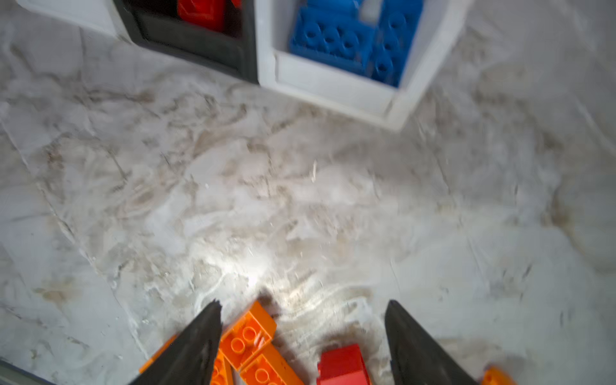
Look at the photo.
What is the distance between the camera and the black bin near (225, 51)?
About 17.1 centimetres from the camera.
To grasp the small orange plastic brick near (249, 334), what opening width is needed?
I'd say 3.2 centimetres.
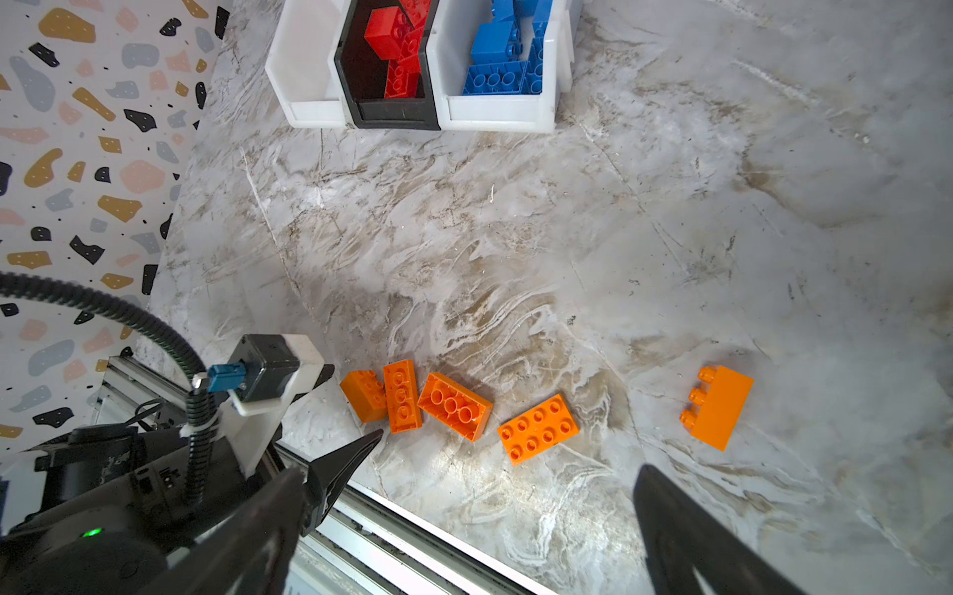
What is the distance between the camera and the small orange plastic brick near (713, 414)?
About 21.6 centimetres from the camera.
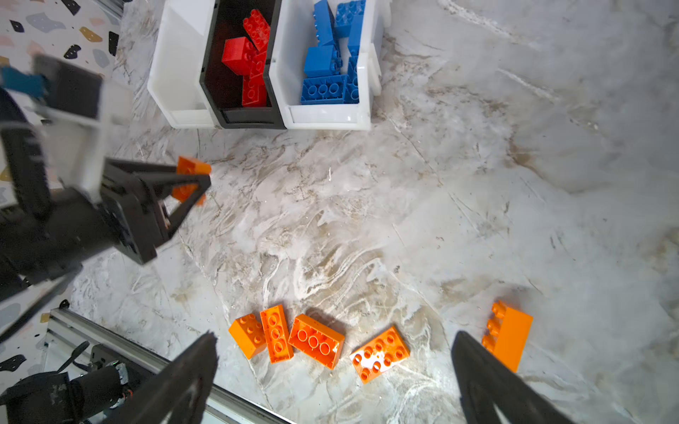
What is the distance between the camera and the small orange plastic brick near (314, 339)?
About 29.2 centimetres from the camera.
